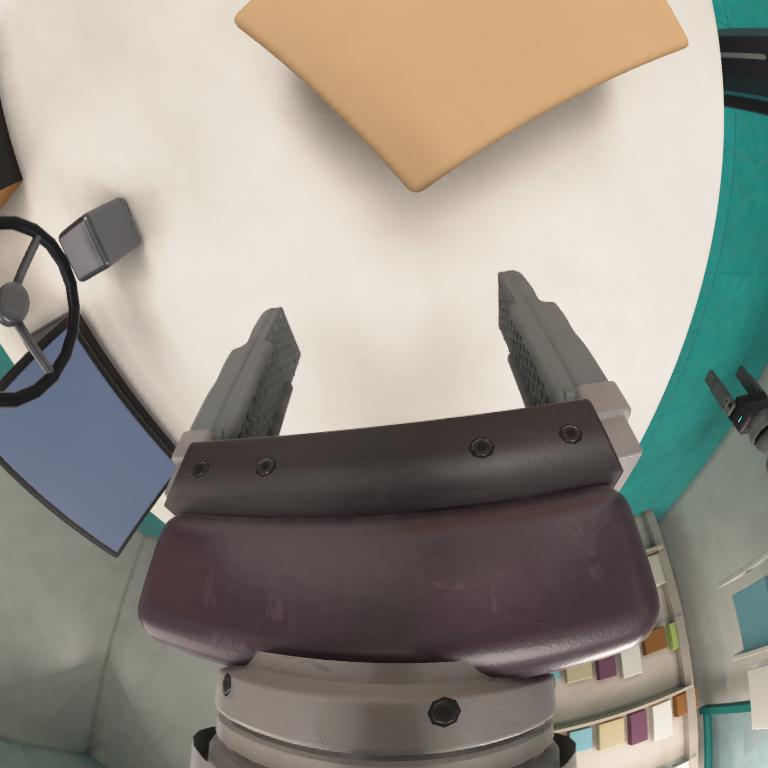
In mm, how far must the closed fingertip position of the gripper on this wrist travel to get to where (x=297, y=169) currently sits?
138

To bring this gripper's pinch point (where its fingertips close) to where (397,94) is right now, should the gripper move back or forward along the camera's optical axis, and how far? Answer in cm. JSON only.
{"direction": "back", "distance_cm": 4.9}

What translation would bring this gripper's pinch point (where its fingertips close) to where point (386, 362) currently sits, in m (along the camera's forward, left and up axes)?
(0.157, 0.001, -0.012)

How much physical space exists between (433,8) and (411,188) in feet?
0.268

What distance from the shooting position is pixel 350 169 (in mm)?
198

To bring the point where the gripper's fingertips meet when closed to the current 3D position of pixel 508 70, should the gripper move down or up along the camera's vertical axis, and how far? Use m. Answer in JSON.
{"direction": "up", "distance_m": 0.091}

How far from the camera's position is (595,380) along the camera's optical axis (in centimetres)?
7.9

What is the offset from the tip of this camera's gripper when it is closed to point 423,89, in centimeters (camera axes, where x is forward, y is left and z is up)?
(-5.2, -1.2, 8.3)

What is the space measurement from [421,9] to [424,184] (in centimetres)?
7.8

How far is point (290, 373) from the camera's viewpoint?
0.150 m

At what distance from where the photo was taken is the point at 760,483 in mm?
1135

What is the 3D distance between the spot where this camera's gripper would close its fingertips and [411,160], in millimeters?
67

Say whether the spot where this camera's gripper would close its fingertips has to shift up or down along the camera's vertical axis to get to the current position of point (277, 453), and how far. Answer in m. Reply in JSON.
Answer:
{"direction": "down", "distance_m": 0.046}

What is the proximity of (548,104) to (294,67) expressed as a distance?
0.103 meters

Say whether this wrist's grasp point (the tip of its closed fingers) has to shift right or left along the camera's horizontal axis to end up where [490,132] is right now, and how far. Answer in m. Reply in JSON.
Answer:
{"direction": "right", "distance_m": 0.039}

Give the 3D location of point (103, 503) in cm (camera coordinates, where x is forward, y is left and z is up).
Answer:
(30.2, 33.7, -14.3)

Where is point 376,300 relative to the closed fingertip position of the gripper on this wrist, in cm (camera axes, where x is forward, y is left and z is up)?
(11.6, 0.9, 3.5)

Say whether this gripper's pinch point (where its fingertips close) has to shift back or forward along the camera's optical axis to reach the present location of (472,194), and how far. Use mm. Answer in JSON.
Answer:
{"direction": "forward", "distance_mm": 54}

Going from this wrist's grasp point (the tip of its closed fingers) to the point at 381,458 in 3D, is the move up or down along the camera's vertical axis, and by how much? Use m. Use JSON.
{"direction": "down", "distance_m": 0.045}

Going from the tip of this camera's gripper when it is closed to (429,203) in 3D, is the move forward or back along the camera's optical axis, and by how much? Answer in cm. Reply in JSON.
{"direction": "forward", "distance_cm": 6.1}
